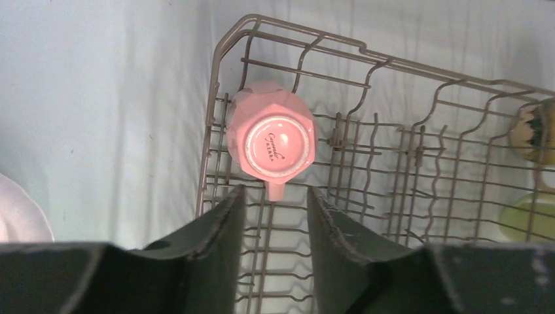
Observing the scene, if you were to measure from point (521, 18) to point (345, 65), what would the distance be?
1.038ft

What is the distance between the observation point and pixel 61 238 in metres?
0.28

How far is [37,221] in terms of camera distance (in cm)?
24.6

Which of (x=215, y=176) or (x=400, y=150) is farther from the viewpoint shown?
(x=400, y=150)

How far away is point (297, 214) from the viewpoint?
351mm

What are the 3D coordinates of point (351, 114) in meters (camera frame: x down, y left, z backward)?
(-0.056, -0.091, -0.359)

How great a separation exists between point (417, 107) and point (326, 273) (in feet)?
1.19

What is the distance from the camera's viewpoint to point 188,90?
0.30 m

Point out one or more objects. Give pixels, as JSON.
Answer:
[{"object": "mug", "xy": [275, 193]}]

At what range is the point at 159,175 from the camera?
0.30 meters

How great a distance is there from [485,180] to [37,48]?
0.59 meters

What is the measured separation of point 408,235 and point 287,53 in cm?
29.9

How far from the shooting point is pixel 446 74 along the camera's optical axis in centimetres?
39.3

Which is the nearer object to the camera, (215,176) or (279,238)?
(215,176)

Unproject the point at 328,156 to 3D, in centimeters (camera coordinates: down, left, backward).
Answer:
(-0.2, -6.2, -35.5)

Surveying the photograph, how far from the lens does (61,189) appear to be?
0.28 meters

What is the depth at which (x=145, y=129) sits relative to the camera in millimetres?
296

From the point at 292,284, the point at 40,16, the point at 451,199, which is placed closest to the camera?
the point at 40,16
